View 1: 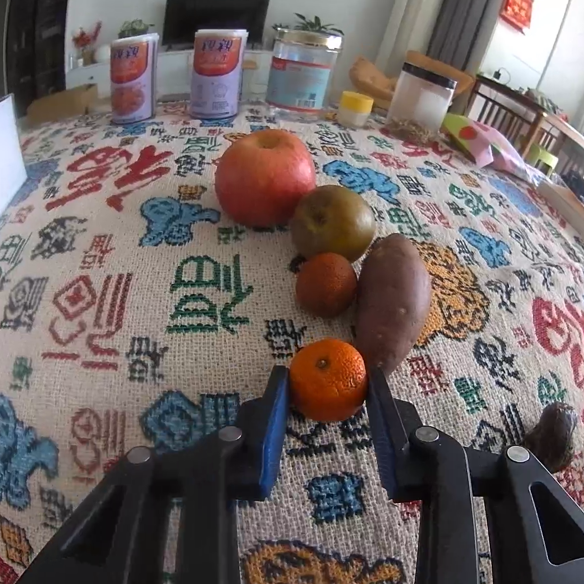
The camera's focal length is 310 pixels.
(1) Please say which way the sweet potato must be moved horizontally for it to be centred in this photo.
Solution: left
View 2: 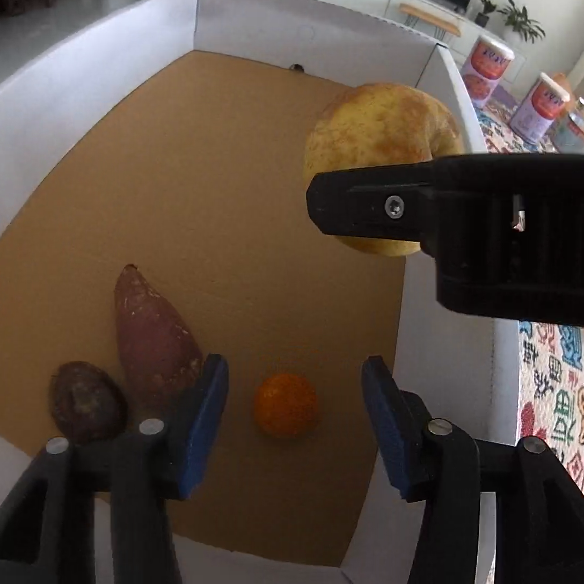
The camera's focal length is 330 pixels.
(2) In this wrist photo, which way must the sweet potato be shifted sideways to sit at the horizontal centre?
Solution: right
